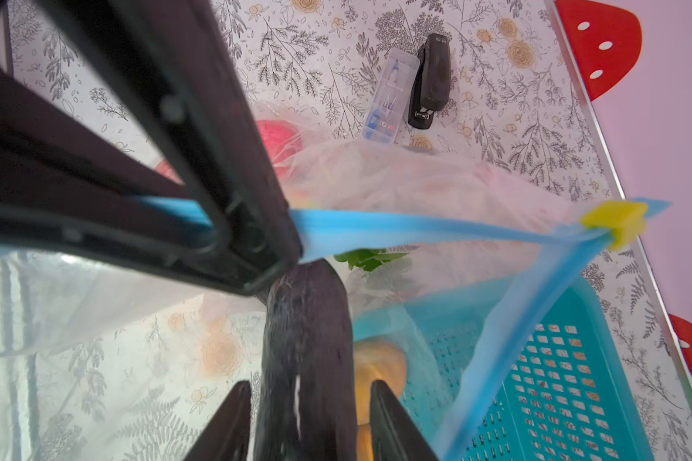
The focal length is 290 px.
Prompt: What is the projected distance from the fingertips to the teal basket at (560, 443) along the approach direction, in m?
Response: 0.103 m.

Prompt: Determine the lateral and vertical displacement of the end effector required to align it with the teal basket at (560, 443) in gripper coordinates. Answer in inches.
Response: Right: 9.6 in; down: 8.3 in.

